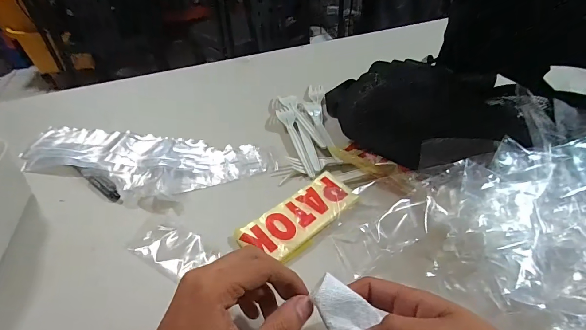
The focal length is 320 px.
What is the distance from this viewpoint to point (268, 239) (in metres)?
0.313

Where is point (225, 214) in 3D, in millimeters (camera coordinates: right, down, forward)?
(-74, 55, 356)

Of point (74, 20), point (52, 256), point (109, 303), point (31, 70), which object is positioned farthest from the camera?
point (31, 70)

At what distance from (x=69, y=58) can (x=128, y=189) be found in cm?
163.3

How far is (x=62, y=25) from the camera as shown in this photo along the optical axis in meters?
1.509

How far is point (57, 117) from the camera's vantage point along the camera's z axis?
0.480 m

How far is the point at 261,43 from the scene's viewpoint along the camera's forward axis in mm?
1292

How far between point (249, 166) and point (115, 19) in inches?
60.90

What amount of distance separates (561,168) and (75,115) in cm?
60.8

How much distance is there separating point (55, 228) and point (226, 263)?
0.768 feet

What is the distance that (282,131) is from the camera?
17.68 inches

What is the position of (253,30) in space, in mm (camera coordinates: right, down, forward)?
(-150, -513, 1240)

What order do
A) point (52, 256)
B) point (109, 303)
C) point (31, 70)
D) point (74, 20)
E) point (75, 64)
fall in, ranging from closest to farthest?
point (109, 303) → point (52, 256) → point (74, 20) → point (75, 64) → point (31, 70)

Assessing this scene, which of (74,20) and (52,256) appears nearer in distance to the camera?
(52,256)

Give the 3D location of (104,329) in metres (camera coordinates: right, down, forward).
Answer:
(-0.156, 0.136, 0.268)

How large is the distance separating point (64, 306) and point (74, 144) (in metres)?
0.242

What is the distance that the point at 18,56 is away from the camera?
221.0cm

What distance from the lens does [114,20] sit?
153.6 centimetres

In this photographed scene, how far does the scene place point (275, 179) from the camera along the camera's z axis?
390 millimetres

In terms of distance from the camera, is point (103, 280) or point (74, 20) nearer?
point (103, 280)

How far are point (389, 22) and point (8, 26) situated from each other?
202.5cm

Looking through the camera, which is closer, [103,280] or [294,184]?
[103,280]

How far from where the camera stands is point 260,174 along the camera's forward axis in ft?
1.304
